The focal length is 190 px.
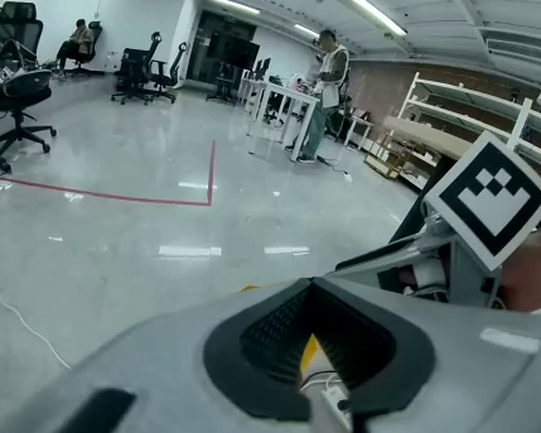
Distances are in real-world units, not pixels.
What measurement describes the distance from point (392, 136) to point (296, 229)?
3.24 meters

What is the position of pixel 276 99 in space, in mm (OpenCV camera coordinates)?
(65, -2612, 3791)

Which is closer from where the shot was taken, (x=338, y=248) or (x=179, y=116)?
(x=338, y=248)

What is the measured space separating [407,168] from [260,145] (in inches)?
118.51

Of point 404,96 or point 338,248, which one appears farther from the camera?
point 404,96

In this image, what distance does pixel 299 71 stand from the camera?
4805mm

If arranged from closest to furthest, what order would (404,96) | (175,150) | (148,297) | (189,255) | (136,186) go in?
(148,297) → (189,255) → (136,186) → (175,150) → (404,96)

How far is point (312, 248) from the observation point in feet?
3.43

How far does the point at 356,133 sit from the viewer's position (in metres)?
4.70

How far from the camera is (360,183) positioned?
219.6 cm

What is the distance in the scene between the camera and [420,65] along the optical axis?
2634 millimetres

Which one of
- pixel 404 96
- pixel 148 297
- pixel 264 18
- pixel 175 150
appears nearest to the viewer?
pixel 148 297

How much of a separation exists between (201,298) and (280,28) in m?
6.53

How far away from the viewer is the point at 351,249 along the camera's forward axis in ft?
3.65

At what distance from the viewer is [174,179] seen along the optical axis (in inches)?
48.82

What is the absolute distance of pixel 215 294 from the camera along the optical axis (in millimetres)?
712

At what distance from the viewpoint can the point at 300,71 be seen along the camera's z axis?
480.6cm

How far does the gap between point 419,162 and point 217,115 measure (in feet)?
13.24

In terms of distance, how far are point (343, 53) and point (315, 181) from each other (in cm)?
151.5

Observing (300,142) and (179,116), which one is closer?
(300,142)

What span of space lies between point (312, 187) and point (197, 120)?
6.723 ft

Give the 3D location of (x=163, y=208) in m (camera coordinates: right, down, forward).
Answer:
(-0.581, -0.031, 0.998)

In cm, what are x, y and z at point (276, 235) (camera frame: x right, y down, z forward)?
(3.4, 10.6, 106.6)
